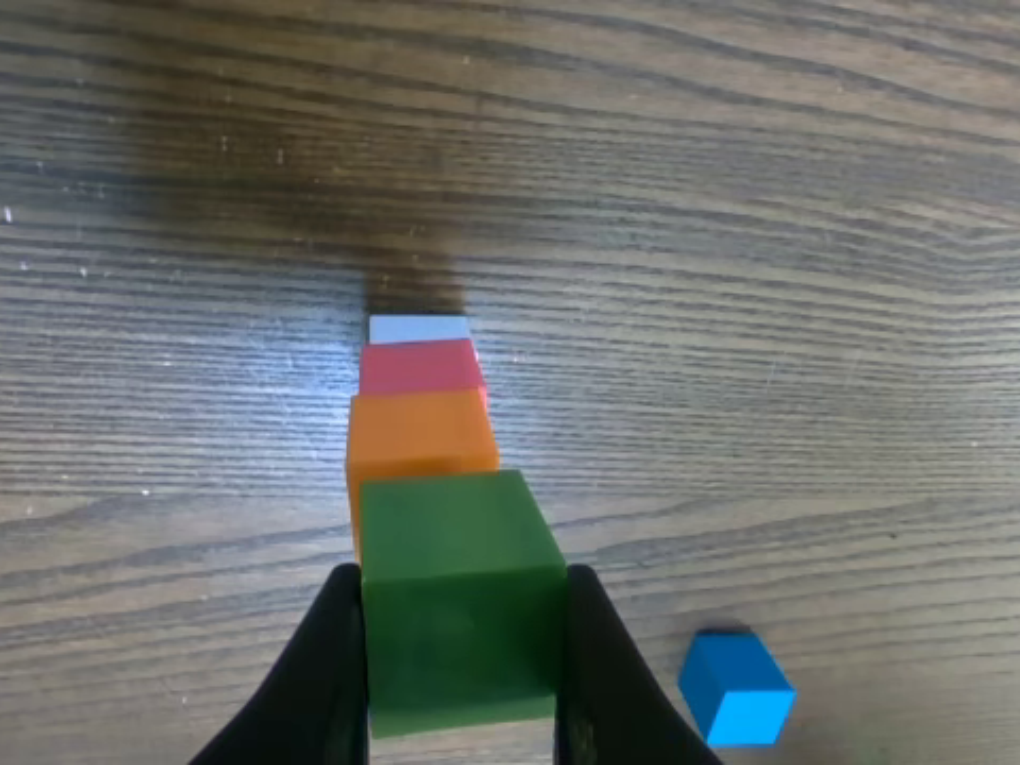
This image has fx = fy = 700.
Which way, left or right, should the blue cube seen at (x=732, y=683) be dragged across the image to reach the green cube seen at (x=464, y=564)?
left
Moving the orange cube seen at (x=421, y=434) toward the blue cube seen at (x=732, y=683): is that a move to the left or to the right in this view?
right
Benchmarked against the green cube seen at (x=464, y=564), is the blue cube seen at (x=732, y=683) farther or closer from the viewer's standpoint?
farther
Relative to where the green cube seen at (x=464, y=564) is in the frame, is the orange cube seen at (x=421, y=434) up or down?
up
